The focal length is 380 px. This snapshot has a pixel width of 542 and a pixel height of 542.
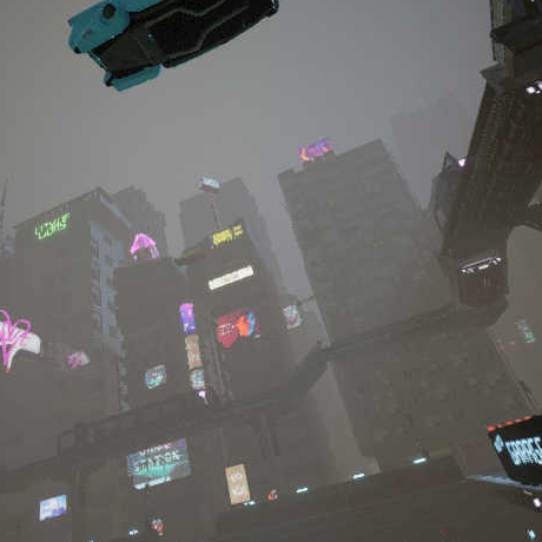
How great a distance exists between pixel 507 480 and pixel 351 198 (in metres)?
45.5

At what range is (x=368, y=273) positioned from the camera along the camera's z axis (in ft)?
178

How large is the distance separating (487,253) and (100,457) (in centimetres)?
4832

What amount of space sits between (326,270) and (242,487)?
32159mm

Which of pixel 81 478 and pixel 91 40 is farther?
pixel 81 478

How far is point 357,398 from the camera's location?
152 ft

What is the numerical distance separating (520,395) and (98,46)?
168 feet

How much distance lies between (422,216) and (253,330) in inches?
1176

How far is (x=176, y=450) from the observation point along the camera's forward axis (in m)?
50.0

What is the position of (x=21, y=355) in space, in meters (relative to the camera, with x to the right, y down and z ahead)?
(-45.62, 15.55, 65.34)

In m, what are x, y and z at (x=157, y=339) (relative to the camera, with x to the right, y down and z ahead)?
(-17.99, 11.05, 57.68)

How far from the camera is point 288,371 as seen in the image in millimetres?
53614

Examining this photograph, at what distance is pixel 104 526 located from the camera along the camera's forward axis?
52.1m

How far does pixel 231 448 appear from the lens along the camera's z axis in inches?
1912

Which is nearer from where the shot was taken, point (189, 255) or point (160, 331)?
point (189, 255)

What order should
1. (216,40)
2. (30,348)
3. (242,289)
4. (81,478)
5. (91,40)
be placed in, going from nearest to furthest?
(91,40)
(216,40)
(81,478)
(242,289)
(30,348)

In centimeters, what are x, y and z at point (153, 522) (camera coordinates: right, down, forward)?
(-1568, 3368, 4662)

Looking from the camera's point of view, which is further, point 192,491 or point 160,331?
point 160,331

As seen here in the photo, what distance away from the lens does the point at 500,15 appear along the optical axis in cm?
1933

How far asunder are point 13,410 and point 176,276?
40.6 m

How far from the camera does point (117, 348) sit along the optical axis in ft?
243

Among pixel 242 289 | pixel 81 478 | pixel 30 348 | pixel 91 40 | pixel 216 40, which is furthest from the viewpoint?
pixel 30 348

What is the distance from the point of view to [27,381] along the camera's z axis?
6801cm
